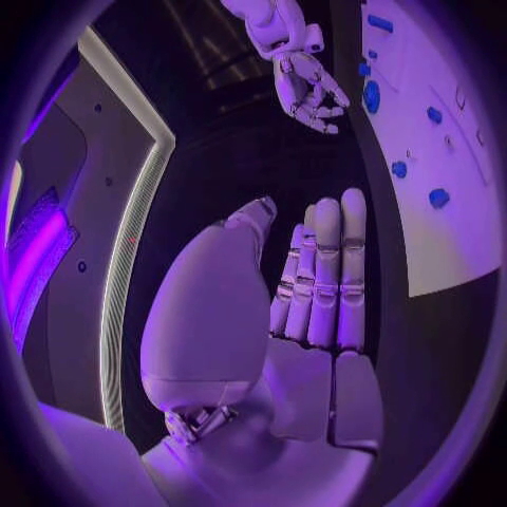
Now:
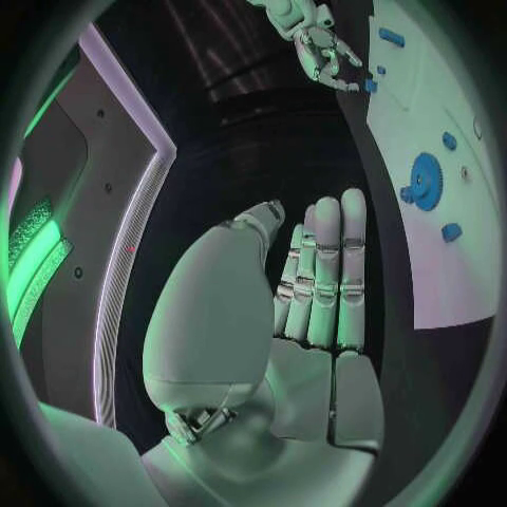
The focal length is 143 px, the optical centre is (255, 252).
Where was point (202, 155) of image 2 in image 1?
[201, 144]
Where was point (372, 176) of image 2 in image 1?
[368, 158]
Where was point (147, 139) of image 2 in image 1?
[145, 130]
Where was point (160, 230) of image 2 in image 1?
[161, 220]
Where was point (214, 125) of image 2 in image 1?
[213, 113]
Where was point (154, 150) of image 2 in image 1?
[153, 140]
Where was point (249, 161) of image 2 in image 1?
[249, 147]
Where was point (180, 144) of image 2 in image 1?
[178, 133]
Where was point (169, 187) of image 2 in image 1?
[169, 177]
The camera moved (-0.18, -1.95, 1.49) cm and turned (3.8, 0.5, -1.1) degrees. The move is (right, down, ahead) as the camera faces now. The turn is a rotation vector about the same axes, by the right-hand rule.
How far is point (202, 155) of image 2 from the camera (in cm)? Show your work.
In image 1: (201, 144)
Lens distortion: too large to triangulate
Depth ≈ 111.4 cm
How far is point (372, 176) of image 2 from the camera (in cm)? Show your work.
In image 1: (368, 158)
Lens distortion: too large to triangulate
Depth ≈ 28.3 cm
